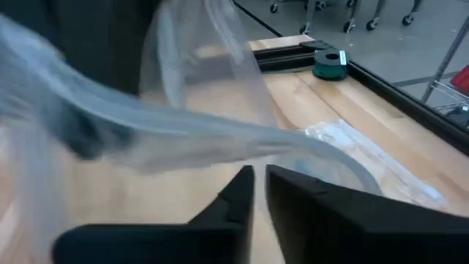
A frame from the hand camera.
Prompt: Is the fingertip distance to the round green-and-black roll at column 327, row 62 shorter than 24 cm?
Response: No

